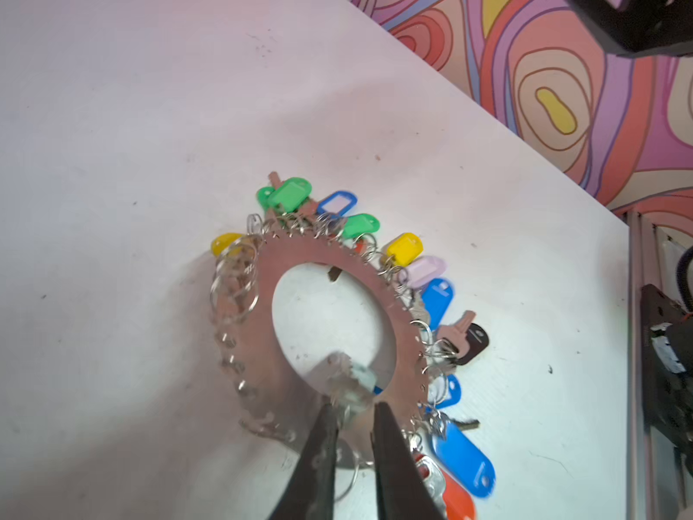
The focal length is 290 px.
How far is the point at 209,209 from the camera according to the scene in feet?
0.710

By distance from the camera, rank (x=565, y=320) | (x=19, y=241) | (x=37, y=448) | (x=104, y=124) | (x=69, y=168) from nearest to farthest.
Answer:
(x=37, y=448) → (x=19, y=241) → (x=69, y=168) → (x=104, y=124) → (x=565, y=320)

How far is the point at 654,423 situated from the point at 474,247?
20.8cm

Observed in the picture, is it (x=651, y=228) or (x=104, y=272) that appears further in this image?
(x=651, y=228)

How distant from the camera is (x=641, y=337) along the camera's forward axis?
308 millimetres

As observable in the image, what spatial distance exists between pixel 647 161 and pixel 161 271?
0.692 metres

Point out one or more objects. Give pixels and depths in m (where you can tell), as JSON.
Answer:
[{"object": "desk", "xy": [72, 226], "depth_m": 0.179}, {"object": "ring", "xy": [293, 252]}]

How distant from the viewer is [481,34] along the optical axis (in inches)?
20.52

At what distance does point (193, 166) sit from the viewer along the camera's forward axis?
0.232m

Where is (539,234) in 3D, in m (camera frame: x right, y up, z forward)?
(0.238, 0.030, 0.352)

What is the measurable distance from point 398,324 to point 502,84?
0.553 metres

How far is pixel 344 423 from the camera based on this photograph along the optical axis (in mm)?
132

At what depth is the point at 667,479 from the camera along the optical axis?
0.229 m

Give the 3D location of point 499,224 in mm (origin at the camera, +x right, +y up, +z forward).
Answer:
(178, 39, 333)

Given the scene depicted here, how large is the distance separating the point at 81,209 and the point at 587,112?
0.681 meters

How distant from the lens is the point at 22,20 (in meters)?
0.255

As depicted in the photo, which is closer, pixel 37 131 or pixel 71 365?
pixel 71 365

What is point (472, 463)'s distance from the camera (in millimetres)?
184
